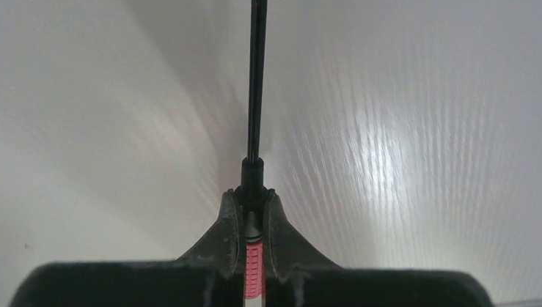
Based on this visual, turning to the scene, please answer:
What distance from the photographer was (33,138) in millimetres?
141

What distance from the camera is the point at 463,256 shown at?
0.233 meters

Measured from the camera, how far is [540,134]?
15.1 cm

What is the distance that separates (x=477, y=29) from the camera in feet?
0.375

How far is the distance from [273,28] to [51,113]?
3.98 inches

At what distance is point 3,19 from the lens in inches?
4.09

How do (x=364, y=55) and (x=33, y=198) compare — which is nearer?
(x=364, y=55)

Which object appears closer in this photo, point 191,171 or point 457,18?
point 457,18

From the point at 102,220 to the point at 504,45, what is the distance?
21.8 centimetres

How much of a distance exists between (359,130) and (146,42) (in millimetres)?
96

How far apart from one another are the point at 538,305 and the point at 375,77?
0.328 m

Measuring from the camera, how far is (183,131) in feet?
0.465

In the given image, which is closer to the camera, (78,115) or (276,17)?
(276,17)

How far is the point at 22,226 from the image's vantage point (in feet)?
0.630

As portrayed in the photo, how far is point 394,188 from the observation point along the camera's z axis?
0.578 ft

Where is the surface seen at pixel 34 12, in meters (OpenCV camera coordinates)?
(-0.079, -0.047, 0.103)

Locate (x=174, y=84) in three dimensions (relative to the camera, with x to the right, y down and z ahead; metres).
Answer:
(-0.039, -0.027, 0.125)

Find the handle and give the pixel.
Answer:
(254, 267)
